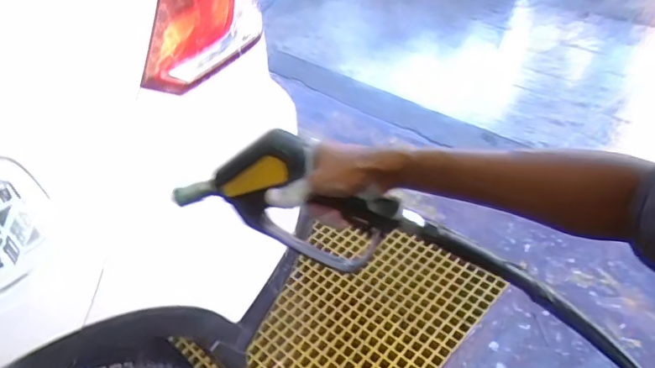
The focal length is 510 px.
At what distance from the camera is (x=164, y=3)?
791 mm

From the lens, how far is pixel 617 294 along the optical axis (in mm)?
1675

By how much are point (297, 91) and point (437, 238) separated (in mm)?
2416

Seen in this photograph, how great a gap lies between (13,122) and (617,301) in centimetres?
173.9

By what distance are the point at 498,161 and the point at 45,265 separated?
1.983 ft

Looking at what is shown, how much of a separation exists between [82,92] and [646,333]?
166.1 centimetres

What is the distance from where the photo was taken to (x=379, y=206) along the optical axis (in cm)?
52.9

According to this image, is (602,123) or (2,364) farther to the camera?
(602,123)

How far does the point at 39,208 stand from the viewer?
69.2cm

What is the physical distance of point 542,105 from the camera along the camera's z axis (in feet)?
8.930

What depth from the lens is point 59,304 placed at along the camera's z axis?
723 mm

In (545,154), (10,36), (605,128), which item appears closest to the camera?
(545,154)

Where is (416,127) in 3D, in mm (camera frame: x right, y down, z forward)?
(447, -284, 2548)

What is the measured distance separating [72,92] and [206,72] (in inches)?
9.14

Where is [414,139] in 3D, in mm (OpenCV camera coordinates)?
(440, -228, 2580)

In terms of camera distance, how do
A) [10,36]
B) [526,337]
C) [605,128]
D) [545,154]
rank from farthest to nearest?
1. [605,128]
2. [526,337]
3. [10,36]
4. [545,154]

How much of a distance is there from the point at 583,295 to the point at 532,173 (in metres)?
1.429

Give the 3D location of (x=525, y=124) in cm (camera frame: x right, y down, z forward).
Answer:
(99.5, -29.8, 256.3)

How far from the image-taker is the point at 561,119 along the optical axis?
2534 mm

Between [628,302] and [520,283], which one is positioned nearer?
[520,283]

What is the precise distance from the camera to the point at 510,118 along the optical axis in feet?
8.710

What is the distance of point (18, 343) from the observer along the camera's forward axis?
27.33 inches

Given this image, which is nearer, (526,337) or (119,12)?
(119,12)
